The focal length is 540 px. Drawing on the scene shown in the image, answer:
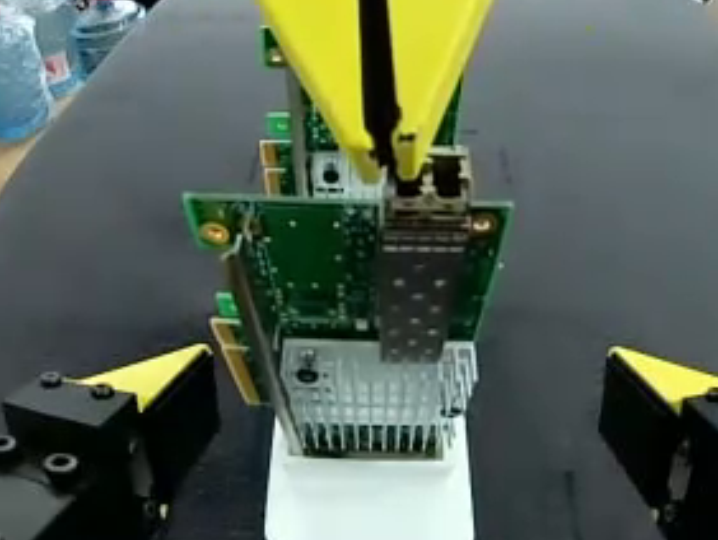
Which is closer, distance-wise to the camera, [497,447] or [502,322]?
[497,447]

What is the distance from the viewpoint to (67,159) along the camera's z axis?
34.3 centimetres

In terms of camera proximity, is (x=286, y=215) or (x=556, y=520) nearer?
(x=286, y=215)

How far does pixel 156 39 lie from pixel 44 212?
0.238 m

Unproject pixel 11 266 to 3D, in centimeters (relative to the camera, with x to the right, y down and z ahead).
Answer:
(-21.1, 0.9, 27.7)

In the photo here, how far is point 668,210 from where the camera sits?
1.007ft

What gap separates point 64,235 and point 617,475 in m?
0.322

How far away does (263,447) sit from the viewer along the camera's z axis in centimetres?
22.1

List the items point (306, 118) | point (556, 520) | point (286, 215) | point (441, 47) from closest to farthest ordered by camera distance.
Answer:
point (441, 47), point (286, 215), point (306, 118), point (556, 520)

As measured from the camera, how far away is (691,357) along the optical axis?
9.36 inches

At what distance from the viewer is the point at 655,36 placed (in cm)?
47.6

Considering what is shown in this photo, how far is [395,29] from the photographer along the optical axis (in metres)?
0.084

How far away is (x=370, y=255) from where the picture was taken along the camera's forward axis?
0.369ft

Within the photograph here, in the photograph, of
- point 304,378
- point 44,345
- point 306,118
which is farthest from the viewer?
point 44,345

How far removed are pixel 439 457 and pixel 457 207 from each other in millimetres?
123

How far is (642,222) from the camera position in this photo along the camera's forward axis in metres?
0.300

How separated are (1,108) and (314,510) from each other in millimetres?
1827

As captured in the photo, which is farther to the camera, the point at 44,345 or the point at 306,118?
the point at 44,345

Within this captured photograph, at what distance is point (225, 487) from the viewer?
0.683 ft

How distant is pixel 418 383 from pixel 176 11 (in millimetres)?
512

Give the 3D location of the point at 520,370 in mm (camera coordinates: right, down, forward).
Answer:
(74, 49, 242)

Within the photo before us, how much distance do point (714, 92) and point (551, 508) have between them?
418 mm

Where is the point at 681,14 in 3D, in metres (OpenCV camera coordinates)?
(0.406, -0.306, 0.527)
